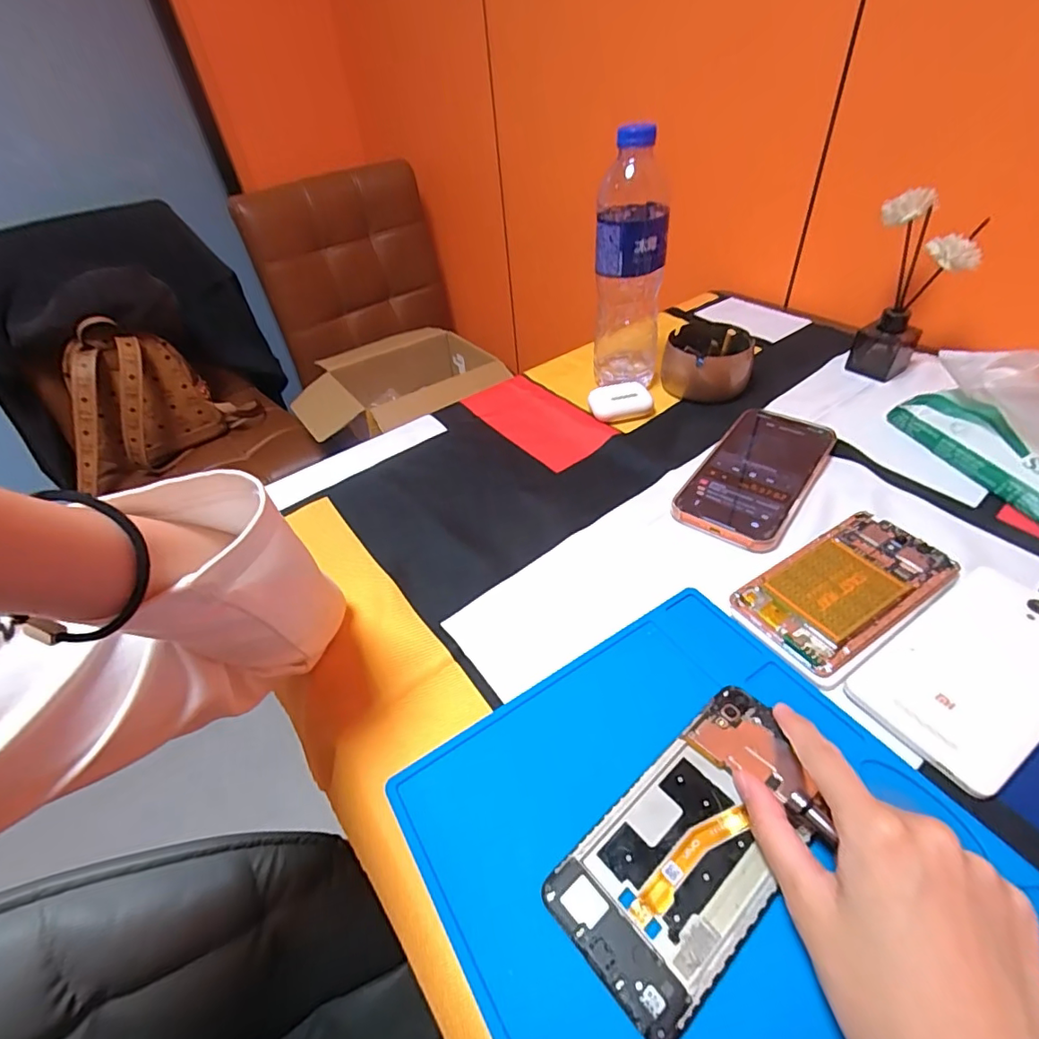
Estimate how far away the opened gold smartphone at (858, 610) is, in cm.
34.3
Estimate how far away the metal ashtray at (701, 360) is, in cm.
54.4
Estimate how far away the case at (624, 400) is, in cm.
52.5
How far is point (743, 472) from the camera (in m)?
0.431
